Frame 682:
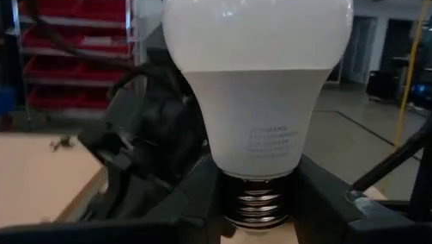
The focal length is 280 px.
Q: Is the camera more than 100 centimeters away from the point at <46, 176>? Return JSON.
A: {"value": false}
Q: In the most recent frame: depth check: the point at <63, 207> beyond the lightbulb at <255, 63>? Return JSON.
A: {"value": true}
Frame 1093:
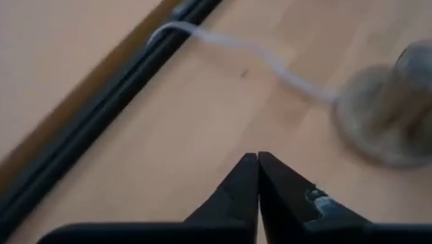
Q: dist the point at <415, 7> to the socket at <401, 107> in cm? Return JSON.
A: {"value_cm": 17}
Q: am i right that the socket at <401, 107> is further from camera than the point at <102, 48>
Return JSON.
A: {"value": false}
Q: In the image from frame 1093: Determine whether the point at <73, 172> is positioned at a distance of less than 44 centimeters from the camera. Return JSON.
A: {"value": true}
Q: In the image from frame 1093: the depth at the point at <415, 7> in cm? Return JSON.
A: {"value_cm": 31}
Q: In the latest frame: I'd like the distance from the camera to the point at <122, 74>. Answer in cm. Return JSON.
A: {"value_cm": 31}
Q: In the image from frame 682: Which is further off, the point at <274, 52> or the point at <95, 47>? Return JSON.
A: {"value": "point at <95, 47>"}
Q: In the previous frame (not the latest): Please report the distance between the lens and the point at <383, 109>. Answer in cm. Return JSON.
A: {"value_cm": 494}
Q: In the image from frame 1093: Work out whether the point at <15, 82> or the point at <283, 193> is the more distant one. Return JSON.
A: {"value": "point at <15, 82>"}
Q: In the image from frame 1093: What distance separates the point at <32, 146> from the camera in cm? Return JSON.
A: {"value_cm": 30}
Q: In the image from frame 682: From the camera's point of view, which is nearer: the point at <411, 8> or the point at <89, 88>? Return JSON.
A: {"value": "point at <89, 88>"}
